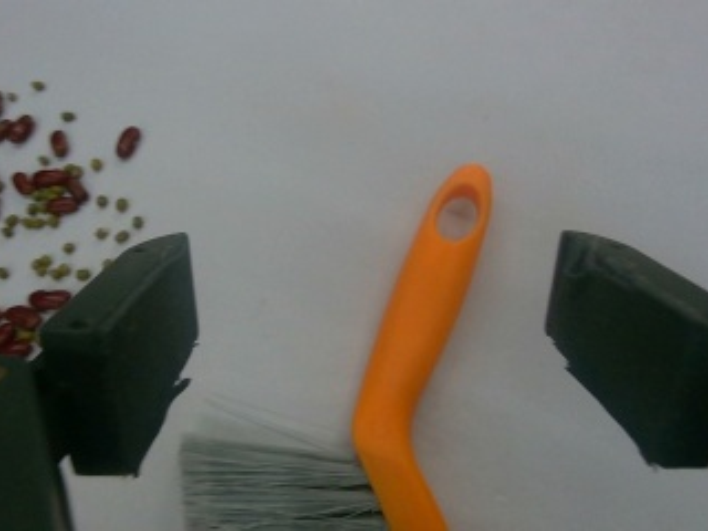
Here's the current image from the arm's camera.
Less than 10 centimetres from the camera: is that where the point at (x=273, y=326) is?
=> No.
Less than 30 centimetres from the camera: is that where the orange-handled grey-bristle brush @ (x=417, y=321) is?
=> Yes.
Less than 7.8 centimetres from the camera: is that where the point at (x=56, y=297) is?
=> No.
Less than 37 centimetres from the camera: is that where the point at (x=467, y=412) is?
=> Yes.
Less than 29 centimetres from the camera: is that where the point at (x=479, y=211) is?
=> Yes.
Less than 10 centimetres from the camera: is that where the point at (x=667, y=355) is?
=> Yes.
